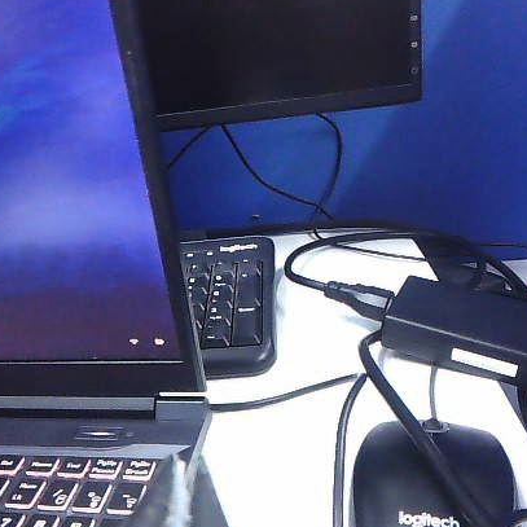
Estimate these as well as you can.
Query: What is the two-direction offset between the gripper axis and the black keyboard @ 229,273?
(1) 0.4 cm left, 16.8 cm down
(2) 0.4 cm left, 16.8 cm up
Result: (1) 0.4 cm left, 16.8 cm down
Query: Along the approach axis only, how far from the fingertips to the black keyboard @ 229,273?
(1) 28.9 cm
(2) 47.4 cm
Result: (1) 28.9 cm
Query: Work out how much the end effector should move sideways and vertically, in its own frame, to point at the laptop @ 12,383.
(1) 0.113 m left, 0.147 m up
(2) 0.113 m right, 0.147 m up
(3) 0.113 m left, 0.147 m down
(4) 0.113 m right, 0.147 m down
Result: (3) 0.113 m left, 0.147 m down
